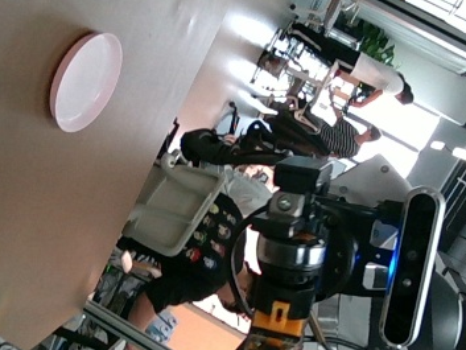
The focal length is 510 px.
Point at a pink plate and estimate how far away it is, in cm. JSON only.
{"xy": [86, 81], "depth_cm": 89.3}
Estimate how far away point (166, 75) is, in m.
1.259
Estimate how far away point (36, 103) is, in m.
0.806
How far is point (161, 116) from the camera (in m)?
1.383
